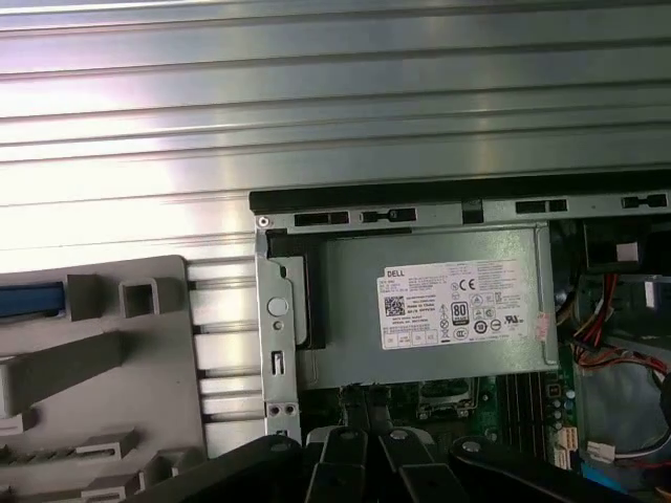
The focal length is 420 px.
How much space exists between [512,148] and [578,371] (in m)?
0.21

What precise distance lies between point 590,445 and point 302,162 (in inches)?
14.06

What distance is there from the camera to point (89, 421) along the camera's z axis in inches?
14.00

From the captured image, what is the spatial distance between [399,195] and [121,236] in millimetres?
276

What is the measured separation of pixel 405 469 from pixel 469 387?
27.7 cm

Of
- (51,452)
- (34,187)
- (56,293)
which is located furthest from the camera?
(34,187)

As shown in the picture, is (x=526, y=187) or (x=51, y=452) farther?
(x=51, y=452)

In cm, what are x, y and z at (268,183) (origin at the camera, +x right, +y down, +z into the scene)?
(-6.0, -6.5, 37.2)

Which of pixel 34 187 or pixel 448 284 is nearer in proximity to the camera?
pixel 448 284

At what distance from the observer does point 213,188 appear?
0.37m

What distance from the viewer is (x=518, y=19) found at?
0.38 m

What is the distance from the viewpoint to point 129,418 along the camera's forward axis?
35.7 centimetres

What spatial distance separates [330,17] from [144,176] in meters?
0.22

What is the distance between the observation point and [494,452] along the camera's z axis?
0.345 ft

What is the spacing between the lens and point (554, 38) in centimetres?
38.2

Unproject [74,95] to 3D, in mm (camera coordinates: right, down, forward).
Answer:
(-236, -146, 371)

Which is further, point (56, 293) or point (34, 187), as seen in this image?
point (34, 187)

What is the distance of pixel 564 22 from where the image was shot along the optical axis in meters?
0.38

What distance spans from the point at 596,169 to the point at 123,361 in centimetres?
45.9

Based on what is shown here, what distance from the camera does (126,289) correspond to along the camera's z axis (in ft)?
1.06

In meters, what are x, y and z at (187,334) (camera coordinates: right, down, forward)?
(-0.129, 0.068, 0.362)

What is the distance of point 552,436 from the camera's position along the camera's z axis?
1.158ft

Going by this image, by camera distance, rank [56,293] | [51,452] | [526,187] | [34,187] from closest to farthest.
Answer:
[526,187]
[56,293]
[51,452]
[34,187]
